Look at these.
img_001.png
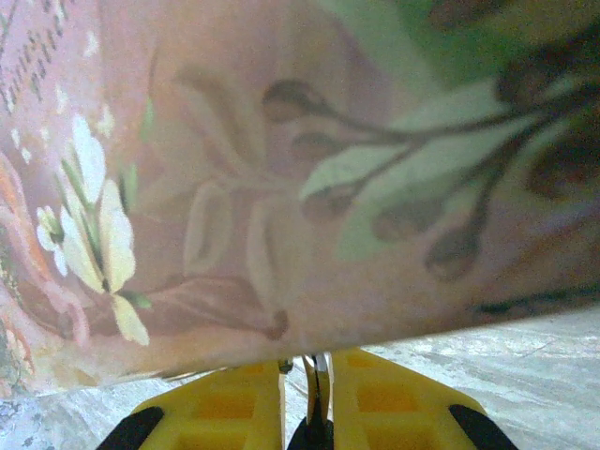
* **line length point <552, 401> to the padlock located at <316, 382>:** 8 cm
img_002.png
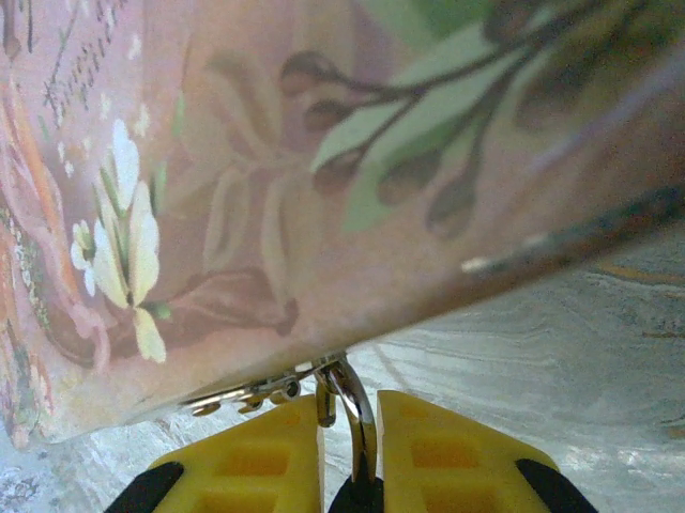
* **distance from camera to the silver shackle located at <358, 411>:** 8 cm
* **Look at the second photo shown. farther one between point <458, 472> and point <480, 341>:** point <480, 341>
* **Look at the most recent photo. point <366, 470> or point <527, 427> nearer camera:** point <366, 470>
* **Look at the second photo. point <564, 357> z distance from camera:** 10 cm
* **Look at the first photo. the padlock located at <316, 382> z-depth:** 8 cm
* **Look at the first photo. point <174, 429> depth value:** 6 cm
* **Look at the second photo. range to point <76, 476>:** 43 cm
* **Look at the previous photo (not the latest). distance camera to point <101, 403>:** 33 cm
